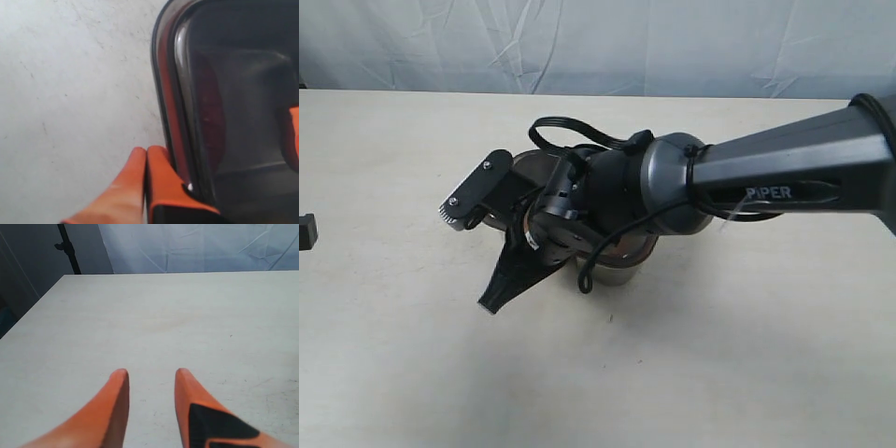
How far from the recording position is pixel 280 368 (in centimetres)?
36.3

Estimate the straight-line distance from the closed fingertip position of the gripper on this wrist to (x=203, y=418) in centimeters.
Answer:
4.9

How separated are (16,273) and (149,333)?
0.943 metres

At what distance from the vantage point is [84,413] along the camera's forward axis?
0.076 meters

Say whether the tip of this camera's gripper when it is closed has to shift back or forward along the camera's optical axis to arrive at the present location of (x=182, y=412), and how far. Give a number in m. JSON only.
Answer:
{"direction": "back", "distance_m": 0.021}

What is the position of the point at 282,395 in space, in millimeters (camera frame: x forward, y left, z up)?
(331, -190, -99)

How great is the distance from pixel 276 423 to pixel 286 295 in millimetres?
303

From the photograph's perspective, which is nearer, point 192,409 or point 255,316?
point 192,409

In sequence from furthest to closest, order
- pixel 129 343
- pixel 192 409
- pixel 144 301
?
1. pixel 144 301
2. pixel 129 343
3. pixel 192 409

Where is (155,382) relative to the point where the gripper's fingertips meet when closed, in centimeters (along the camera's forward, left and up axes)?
(25.7, -0.9, -6.1)

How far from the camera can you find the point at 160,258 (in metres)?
0.705

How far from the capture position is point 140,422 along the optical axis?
33.1 cm

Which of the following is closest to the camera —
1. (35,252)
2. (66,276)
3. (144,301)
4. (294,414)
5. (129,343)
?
(294,414)

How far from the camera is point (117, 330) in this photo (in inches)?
19.27

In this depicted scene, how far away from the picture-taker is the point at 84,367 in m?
0.423

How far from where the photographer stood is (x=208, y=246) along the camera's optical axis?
0.640 m

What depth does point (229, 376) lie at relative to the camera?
0.366m

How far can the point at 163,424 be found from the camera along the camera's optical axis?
32.3 centimetres

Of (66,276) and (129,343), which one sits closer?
(129,343)

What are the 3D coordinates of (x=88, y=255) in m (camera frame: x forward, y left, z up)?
(0.767, 0.200, 0.233)

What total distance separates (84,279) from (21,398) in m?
0.394

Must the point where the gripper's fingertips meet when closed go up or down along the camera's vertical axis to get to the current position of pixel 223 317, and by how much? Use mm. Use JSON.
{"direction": "up", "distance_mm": 49}

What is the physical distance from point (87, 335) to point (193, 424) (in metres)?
0.438

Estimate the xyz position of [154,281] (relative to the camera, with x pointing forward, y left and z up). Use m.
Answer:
(0.622, -0.013, 0.120)

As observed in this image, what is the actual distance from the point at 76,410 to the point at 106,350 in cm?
12.6

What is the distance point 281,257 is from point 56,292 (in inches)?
24.28
